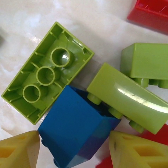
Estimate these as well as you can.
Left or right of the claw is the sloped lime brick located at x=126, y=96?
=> Right, as far as I can tell.
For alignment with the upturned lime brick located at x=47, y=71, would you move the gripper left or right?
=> Looks like left.
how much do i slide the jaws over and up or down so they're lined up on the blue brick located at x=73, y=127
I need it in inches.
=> Needs 0.0 inches left and 0.6 inches up to point at the blue brick located at x=73, y=127.
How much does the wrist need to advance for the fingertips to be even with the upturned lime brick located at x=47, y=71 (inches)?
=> 1.2 inches.
